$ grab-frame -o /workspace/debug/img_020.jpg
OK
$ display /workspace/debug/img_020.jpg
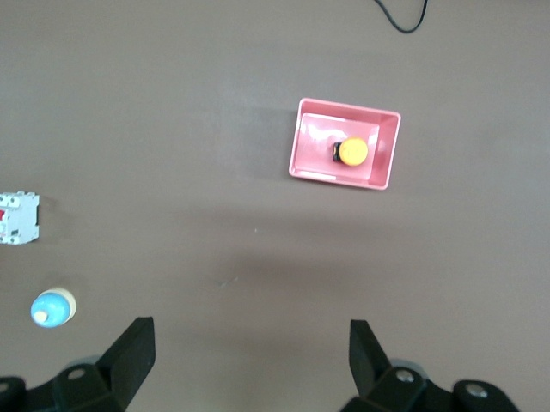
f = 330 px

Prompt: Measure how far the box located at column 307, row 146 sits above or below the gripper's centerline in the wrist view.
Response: Up: 11.4 cm

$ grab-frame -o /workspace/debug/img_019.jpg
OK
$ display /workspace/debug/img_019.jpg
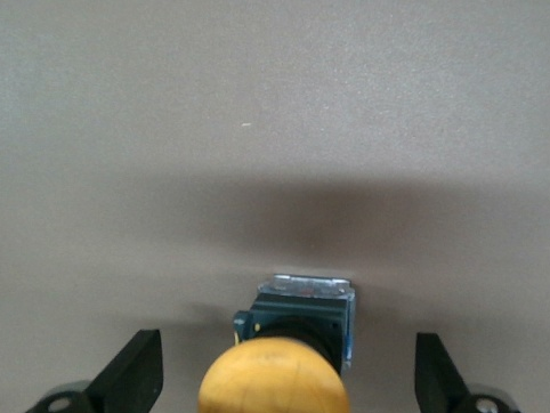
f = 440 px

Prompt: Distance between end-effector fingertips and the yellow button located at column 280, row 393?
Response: 5.9 cm

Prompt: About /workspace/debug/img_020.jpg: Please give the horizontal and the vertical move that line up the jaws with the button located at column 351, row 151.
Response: Right: 11.5 cm and up: 10.1 cm

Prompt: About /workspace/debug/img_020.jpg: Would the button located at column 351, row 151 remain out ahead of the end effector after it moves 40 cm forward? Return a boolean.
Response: False

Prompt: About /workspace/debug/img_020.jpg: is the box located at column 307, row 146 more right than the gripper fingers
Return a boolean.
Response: True

